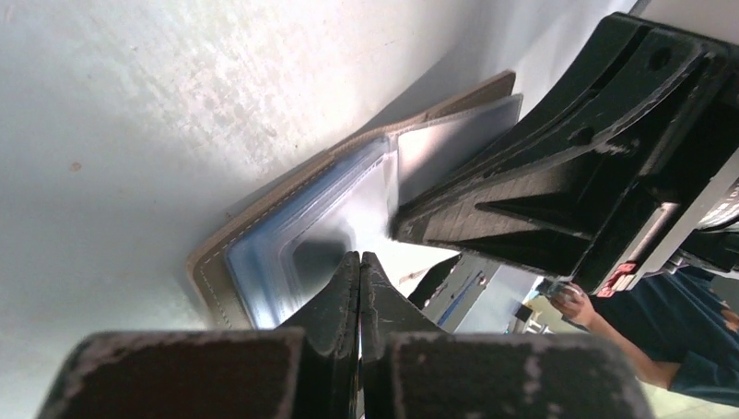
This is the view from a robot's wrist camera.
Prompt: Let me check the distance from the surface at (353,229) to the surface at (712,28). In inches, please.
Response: 6.0 in

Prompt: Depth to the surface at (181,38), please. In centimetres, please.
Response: 8.1 cm

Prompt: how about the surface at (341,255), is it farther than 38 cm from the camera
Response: no

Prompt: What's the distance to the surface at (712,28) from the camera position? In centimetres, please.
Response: 14.7 cm

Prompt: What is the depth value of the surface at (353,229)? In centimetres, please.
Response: 15.2 cm

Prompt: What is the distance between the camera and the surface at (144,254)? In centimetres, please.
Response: 9.6 cm

